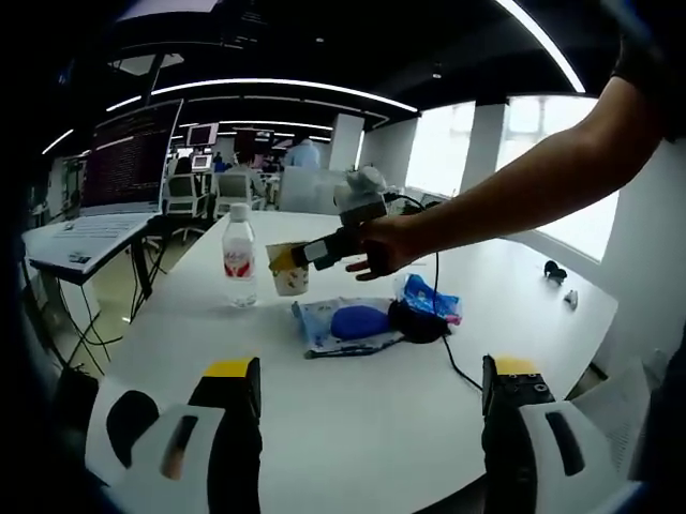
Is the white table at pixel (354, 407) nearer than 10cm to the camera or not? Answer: nope
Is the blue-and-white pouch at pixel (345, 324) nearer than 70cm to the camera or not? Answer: yep
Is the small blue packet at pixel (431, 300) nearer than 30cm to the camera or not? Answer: nope
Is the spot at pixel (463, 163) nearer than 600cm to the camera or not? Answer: yep
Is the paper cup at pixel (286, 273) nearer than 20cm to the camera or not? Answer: nope
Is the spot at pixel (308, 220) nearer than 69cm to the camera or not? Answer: nope
